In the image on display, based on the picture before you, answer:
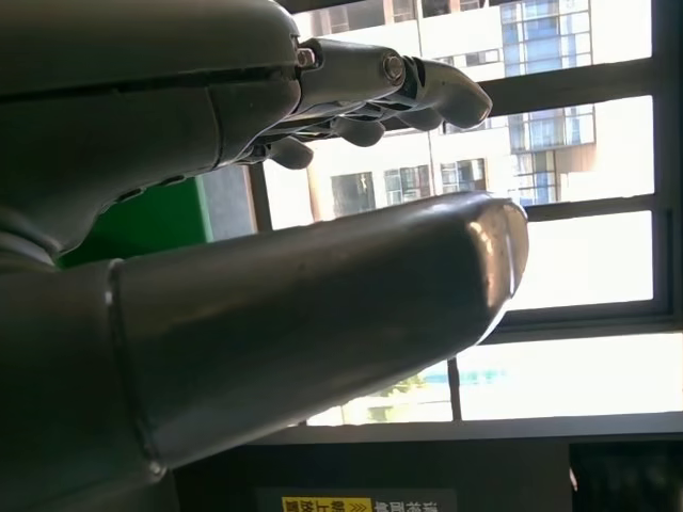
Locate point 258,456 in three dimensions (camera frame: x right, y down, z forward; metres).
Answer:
(-0.088, 0.214, 0.491)

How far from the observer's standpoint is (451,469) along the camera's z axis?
0.439 meters

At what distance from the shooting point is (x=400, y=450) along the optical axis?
0.449m

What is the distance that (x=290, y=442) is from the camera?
48.0cm

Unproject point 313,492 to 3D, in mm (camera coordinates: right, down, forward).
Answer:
(-29, 248, 480)

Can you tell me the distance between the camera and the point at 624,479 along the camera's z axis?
0.399 metres

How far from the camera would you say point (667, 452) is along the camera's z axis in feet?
1.272

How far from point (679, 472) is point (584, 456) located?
0.258 ft

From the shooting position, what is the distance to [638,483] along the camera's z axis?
0.396 m

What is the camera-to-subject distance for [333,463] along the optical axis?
1.540ft

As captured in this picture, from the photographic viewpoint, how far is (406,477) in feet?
1.483

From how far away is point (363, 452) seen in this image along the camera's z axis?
460 mm

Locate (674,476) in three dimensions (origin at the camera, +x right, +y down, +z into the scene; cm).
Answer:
(29.4, 19.5, 38.8)
